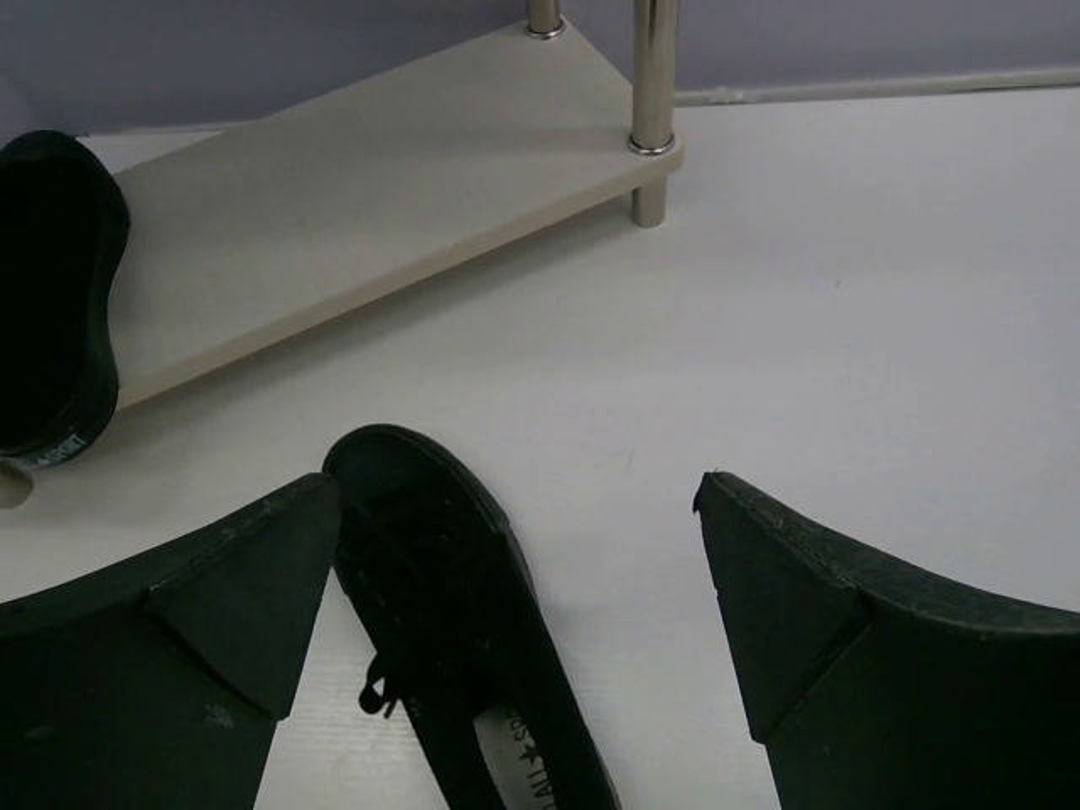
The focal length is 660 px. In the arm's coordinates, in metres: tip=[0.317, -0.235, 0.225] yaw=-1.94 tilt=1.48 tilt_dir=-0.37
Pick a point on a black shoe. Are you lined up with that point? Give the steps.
Black shoe: at (429, 566)
Going straight down, the gripper lands at: (560, 667)
Gap right in the picture ≈ -0.058 m
Gap up in the picture ≈ 0.043 m
Picture right, in the arm's axes = (cos(yaw), sin(yaw)) = (cos(-1.94), sin(-1.94)) = (-0.361, -0.933)
Picture up, in the arm's axes = (-sin(yaw), cos(yaw)) = (0.933, -0.361)
Move = gap right × picture right + gap up × picture up = -0.058 × (-0.361, -0.933) + 0.043 × (0.933, -0.361) = (0.061, 0.039) m
Goal = tip + move = (0.317, -0.235) + (0.061, 0.039) = (0.378, -0.196) m
Length of the move = √(0.061² + 0.039²) = 0.072 m
Lined up (within 0.02 m)? 0.072 ≥ 0.02, so no
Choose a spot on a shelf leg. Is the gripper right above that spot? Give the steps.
Shelf leg: at (658, 105)
Going straight down, the gripper lands at: (560, 667)
Gap right in the picture ≈ 0.070 m
Gap up in the picture ≈ 0.303 m
Picture right, in the arm's axes = (cos(yaw), sin(yaw)) = (cos(-1.94), sin(-1.94)) = (-0.361, -0.933)
Picture up, in the arm's axes = (-sin(yaw), cos(yaw)) = (0.933, -0.361)
Move = gap right × picture right + gap up × picture up = 0.070 × (-0.361, -0.933) + 0.303 × (0.933, -0.361) = (0.257, -0.175) m
Goal = tip + move = (0.317, -0.235) + (0.257, -0.175) = (0.574, -0.410) m
Length of the move = √(0.257² + (-0.175)²) = 0.311 m
Lined up (within 0.02 m)? 0.311 ≥ 0.02, so no
